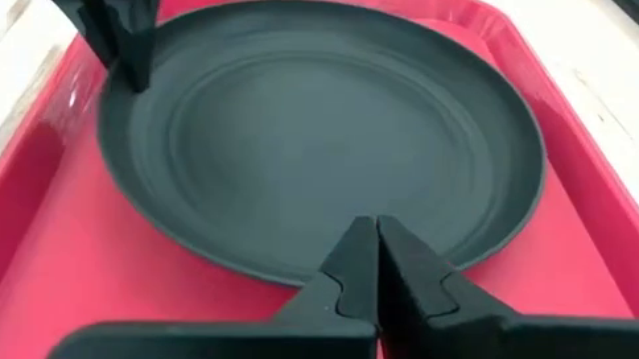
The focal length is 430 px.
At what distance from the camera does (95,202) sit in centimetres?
24.5

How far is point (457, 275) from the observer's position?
73 mm

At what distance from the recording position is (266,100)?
277 mm

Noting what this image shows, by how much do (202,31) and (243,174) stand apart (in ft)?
0.349

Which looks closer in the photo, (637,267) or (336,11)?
(637,267)

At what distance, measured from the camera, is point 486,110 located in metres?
0.267

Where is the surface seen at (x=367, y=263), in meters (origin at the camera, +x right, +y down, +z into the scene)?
(0.009, 0.015, 0.078)

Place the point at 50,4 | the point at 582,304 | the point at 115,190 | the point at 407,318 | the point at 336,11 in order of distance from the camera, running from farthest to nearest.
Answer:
the point at 50,4 > the point at 336,11 > the point at 115,190 > the point at 582,304 > the point at 407,318

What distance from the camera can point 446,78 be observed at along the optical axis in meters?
0.287

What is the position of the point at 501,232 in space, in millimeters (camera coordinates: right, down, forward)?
(85, 25, 201)

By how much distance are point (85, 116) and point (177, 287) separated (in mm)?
154

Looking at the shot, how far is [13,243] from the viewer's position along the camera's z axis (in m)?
0.224

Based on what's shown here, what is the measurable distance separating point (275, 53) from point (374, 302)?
25.5cm

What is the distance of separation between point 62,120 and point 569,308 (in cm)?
31.2

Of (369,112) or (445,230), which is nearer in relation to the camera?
(445,230)

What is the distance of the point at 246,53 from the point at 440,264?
24.6 centimetres

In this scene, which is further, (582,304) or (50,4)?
(50,4)

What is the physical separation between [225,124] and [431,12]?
22.3 centimetres

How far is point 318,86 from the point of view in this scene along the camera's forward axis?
0.944 feet

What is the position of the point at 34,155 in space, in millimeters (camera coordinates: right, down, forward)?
(-166, -14, 251)

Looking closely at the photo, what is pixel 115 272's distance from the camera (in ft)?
0.712

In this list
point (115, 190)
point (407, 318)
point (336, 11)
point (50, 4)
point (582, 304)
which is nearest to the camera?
point (407, 318)

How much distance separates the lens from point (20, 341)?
194 mm
